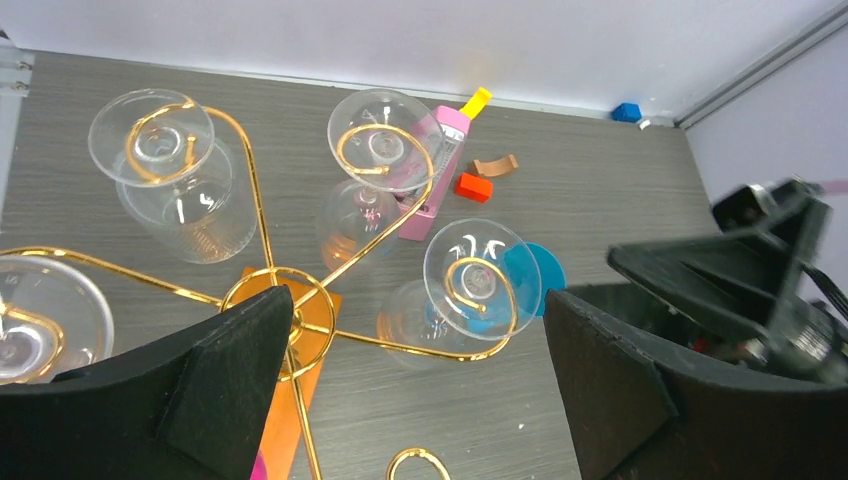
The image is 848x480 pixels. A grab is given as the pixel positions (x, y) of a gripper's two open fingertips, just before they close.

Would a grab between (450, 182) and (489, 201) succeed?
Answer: Yes

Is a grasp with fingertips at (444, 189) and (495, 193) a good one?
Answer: Yes

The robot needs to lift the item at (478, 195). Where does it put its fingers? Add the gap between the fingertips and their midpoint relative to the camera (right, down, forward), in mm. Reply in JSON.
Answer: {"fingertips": [[445, 180], [495, 199]], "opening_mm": 86, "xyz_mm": [72, -78, 666]}

